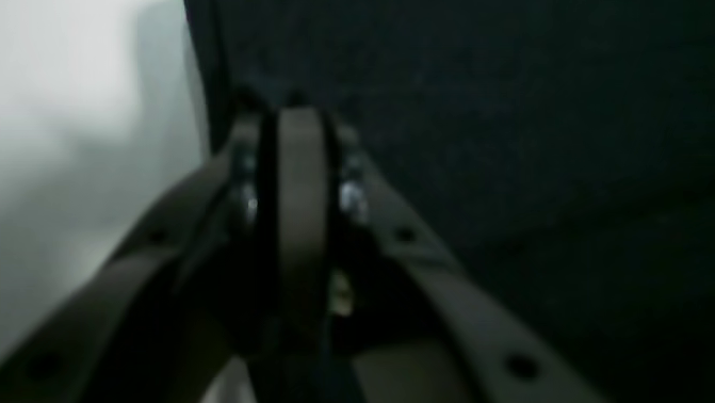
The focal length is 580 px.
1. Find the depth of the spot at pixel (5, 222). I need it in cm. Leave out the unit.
20.8
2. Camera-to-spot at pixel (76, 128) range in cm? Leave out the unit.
20.5
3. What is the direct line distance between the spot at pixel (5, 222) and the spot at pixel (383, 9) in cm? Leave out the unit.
16.2
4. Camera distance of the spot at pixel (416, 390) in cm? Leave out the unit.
7.9
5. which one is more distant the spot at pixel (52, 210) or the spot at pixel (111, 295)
spot at pixel (52, 210)
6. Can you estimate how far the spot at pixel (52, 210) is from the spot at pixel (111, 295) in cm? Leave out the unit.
16.1
